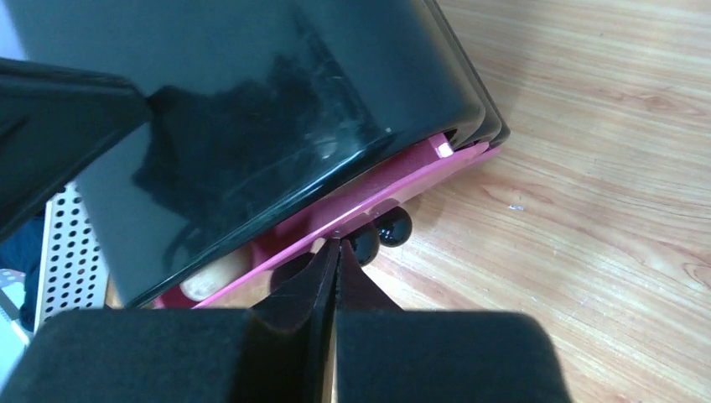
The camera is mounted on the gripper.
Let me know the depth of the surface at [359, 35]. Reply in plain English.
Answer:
The estimated depth of the surface at [359, 35] from the camera is 10.5 cm.
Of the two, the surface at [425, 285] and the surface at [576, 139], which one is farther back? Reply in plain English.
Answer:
Between the surface at [576, 139] and the surface at [425, 285], the one that lies farther from the camera is the surface at [425, 285].
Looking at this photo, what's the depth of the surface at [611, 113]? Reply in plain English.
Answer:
The depth of the surface at [611, 113] is 22.3 cm.
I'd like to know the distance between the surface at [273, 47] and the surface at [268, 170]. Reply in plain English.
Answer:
The direct distance between the surface at [273, 47] and the surface at [268, 170] works out to 3.9 cm.
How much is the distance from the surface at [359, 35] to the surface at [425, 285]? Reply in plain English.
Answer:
A straight line from the surface at [359, 35] to the surface at [425, 285] would be 22.7 cm long.
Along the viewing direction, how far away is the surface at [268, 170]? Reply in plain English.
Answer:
The surface at [268, 170] lies at roughly 11.8 cm from the camera.
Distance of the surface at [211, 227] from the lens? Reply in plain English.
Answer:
In this image, the depth of the surface at [211, 227] is roughly 13.3 cm.
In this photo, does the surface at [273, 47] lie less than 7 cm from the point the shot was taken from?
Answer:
Nope.
